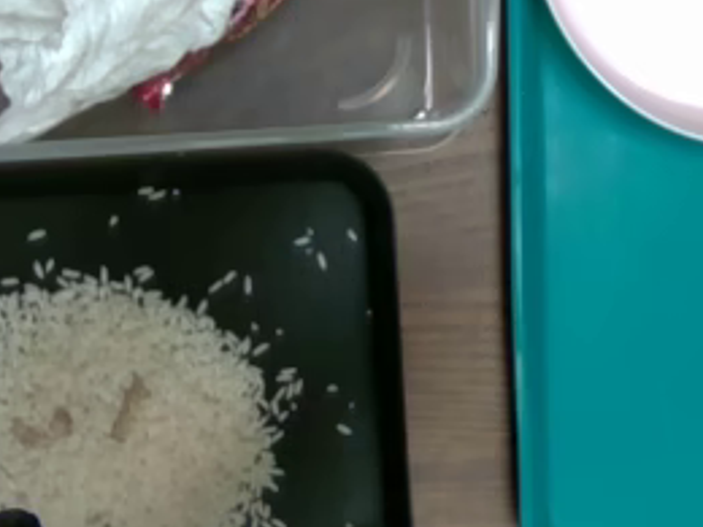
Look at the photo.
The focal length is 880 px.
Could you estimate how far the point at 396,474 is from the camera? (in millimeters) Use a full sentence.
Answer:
The distance from the camera to the point at 396,474 is 366mm.
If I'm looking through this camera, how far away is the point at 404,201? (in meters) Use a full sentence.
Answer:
From the lens, the point at 404,201 is about 0.366m away.
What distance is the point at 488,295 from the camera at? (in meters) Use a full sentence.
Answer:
The z-distance from the camera to the point at 488,295 is 0.367m.
